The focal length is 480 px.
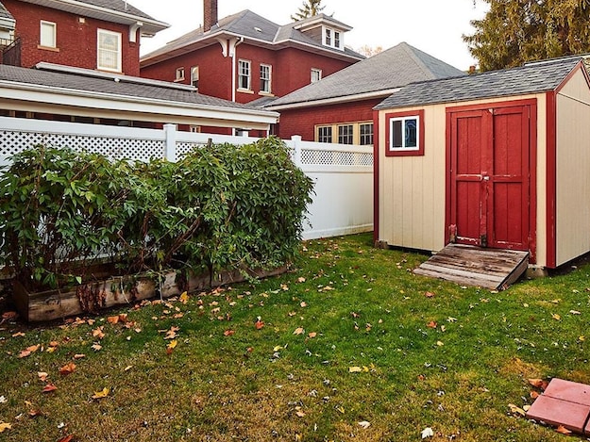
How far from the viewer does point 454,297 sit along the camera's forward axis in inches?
219

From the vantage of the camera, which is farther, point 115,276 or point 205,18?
point 205,18

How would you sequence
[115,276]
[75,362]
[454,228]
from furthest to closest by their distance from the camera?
[454,228] → [115,276] → [75,362]

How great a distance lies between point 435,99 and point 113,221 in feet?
17.9

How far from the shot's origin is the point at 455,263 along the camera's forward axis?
678 cm

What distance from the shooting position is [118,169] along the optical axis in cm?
509

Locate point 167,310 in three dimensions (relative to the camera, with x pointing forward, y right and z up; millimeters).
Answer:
(5006, -1337, -941)

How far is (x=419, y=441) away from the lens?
2.69 meters

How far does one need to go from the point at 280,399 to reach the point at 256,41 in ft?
64.0

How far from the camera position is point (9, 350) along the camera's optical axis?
395 centimetres

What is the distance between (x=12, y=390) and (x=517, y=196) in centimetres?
646

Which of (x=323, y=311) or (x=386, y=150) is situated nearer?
(x=323, y=311)

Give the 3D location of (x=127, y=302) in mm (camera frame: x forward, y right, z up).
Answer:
(5185, -1816, -882)

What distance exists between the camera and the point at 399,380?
3.44 meters

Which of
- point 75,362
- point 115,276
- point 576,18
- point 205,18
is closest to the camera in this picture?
point 75,362

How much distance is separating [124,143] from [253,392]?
15.0 feet

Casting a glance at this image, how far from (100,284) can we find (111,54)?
1376 centimetres

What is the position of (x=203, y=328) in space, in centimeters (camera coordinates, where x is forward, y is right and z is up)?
(451, -87, -102)

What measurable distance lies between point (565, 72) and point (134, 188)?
6165 millimetres

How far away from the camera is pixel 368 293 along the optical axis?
18.6 ft

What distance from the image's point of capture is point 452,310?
5.06m

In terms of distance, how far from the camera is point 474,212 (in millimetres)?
7336

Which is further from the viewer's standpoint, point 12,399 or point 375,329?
point 375,329
